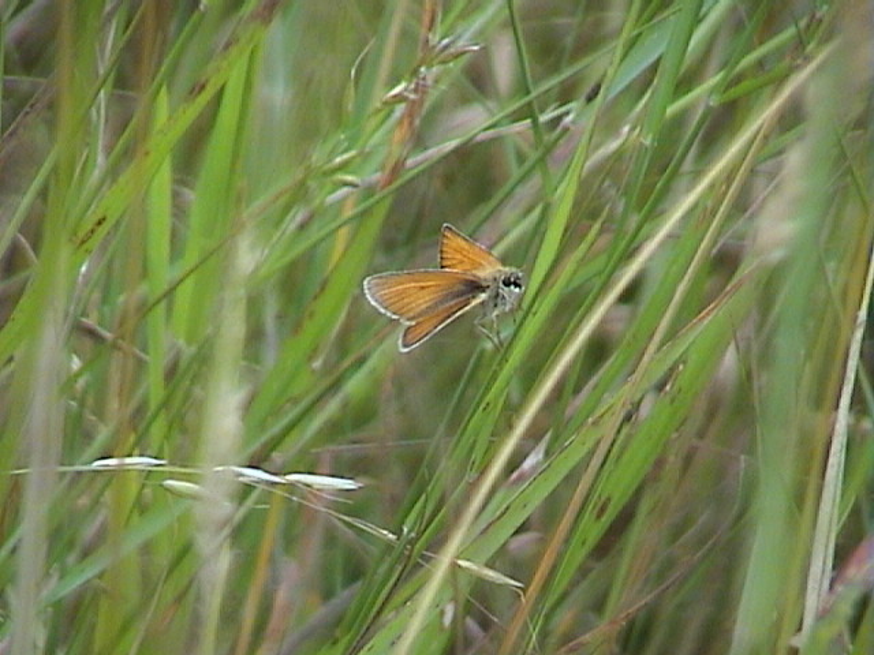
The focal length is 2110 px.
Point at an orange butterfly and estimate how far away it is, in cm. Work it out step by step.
Pixel: (445, 288)
Edge pixels: (376, 307), (518, 269)
Apparent size = √((518 − 376)² + (307 − 269)²) = 147 px
Real size ≈ 1.6 cm
Distance from the camera = focal length × real size ÷ apparent size = 2110 × 1.6 ÷ 147 = 23.0 cm
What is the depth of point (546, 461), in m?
0.203
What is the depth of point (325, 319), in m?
0.229
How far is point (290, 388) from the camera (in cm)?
22.5
